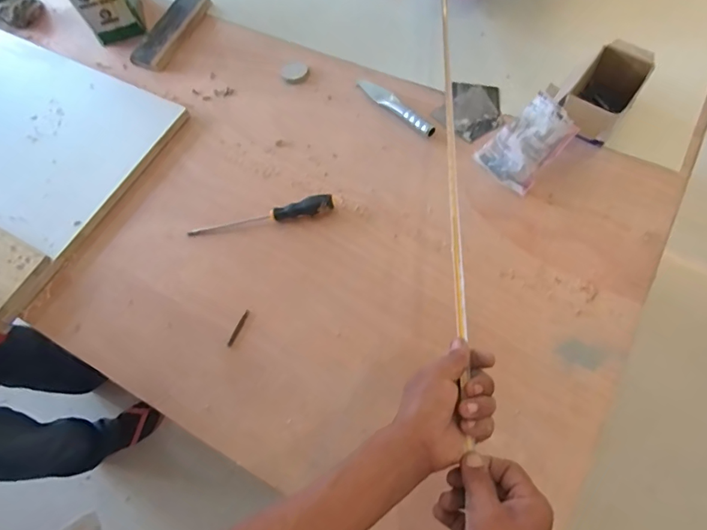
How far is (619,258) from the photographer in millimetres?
678

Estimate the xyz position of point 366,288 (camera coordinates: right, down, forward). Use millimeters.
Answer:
(21, 36, 722)

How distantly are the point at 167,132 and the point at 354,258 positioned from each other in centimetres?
44.4

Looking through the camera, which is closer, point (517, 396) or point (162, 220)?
point (517, 396)

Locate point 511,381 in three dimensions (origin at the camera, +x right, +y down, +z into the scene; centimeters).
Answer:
(22.0, 16.2, 63.5)

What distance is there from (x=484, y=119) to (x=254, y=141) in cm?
42.3

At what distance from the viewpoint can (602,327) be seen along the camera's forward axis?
2.113 ft

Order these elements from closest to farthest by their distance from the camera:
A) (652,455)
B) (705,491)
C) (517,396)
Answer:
1. (517,396)
2. (705,491)
3. (652,455)

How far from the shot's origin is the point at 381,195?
0.782m

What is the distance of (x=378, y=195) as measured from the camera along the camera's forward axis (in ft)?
2.567

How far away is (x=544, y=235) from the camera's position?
0.711 m

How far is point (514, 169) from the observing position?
73.7cm

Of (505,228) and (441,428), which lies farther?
(505,228)

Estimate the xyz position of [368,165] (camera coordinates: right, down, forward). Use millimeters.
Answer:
(27, -175, 813)

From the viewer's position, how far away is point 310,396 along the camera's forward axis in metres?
0.664

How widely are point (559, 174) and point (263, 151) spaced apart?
52.0 cm

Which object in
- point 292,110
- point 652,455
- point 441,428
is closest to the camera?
point 441,428

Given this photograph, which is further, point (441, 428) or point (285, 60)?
point (285, 60)

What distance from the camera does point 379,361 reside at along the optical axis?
0.665m

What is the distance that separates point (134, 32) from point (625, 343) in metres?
1.104

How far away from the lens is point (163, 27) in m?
0.992

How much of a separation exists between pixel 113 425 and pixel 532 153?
1363 millimetres

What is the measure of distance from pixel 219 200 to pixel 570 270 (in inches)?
23.22
